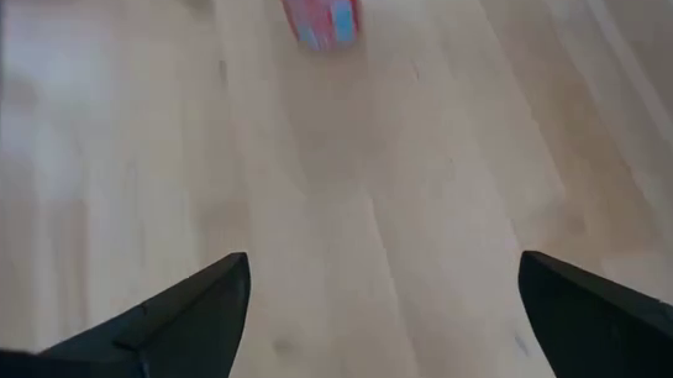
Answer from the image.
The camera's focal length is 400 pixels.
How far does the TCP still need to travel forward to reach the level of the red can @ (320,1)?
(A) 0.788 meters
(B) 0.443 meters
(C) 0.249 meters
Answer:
C
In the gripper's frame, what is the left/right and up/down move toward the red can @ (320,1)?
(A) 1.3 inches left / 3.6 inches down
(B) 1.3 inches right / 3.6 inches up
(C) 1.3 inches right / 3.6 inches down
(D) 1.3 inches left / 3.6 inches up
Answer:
D
